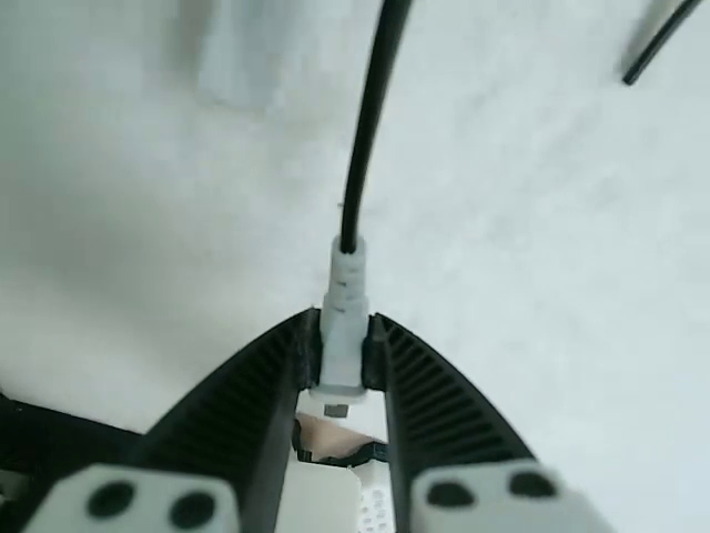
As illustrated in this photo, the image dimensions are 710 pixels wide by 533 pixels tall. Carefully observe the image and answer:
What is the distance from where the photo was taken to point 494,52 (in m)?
0.14

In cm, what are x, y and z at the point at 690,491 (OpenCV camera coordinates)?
(17.4, 11.8, 25.6)

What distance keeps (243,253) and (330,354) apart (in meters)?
0.08

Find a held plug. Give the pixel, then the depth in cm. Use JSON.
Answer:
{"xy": [346, 279], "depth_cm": 12.3}

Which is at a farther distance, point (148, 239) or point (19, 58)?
point (148, 239)

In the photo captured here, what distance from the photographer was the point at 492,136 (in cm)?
15.4

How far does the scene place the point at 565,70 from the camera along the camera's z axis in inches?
5.54

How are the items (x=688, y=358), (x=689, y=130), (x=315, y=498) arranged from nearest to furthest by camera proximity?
(x=689, y=130) < (x=688, y=358) < (x=315, y=498)

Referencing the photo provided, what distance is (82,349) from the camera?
228mm

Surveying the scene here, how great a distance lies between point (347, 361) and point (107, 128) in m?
0.11

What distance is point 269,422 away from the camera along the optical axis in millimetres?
92

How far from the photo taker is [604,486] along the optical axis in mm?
259

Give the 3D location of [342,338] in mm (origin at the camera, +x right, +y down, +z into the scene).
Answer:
(-2, 20, 126)

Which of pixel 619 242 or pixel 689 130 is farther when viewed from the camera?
pixel 619 242

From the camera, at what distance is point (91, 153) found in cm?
16.9

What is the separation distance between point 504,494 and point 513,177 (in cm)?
11.1

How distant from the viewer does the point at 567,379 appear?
0.21m

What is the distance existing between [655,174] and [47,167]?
199mm
